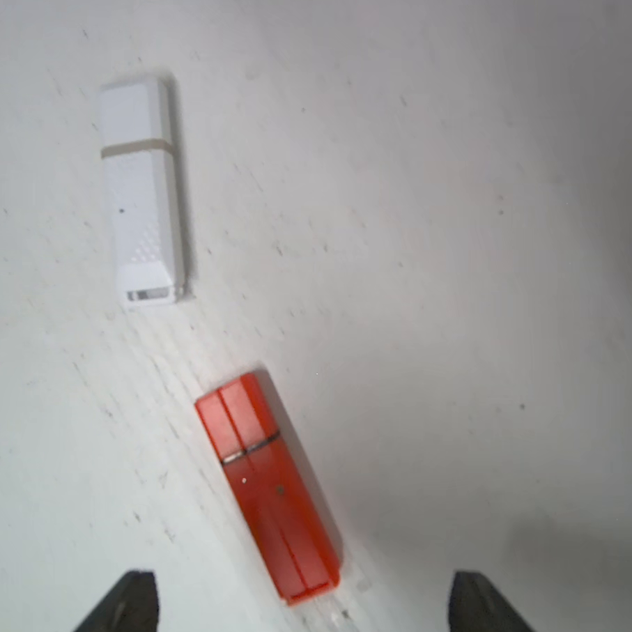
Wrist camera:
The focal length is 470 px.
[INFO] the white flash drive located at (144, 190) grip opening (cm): 1.9
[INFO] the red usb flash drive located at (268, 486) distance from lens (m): 0.117
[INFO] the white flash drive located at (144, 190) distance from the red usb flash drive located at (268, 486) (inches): 3.0
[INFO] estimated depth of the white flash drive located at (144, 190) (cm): 11.8
